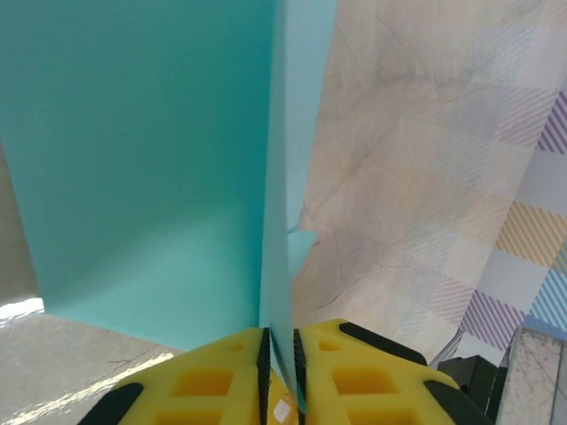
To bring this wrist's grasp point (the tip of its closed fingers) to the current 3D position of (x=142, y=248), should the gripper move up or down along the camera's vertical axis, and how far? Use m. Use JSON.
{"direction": "up", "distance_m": 0.025}

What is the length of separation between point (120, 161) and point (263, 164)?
0.049m

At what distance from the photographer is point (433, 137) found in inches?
8.79

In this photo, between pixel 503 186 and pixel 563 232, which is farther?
pixel 563 232

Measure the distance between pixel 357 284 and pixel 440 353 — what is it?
0.445 meters

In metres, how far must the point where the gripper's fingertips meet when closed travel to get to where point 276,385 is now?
0.058

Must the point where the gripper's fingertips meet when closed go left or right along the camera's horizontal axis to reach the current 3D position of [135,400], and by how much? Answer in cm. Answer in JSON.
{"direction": "left", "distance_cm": 2.4}

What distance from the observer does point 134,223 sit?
0.321ft

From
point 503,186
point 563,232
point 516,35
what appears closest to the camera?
point 516,35

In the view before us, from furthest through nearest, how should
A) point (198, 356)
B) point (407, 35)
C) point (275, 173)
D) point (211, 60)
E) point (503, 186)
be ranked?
point (503, 186)
point (407, 35)
point (275, 173)
point (211, 60)
point (198, 356)

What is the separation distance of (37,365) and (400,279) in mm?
250

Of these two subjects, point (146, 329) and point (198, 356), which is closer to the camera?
point (198, 356)

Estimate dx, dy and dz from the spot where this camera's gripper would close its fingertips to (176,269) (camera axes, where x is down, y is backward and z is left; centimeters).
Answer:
(-1.7, -2.2, 3.4)

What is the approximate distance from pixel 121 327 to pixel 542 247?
65.8cm

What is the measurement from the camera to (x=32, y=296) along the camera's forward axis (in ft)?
0.283

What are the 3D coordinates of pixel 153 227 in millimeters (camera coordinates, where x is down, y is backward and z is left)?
(4, -102, 37)

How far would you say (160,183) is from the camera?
0.099 metres

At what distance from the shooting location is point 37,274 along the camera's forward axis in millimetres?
85

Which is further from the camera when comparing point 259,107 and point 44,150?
point 259,107

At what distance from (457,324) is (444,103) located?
0.481 metres

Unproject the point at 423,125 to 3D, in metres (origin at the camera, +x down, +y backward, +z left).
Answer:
(-0.053, -0.206, -0.086)

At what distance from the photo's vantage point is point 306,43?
11.8 centimetres

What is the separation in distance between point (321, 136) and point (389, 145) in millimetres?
60

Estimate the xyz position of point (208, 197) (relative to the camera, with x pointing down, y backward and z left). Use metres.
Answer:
(-0.005, -0.112, 0.022)

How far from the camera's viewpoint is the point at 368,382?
0.069 m

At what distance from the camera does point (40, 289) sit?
0.285 ft

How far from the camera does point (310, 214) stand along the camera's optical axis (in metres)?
0.158
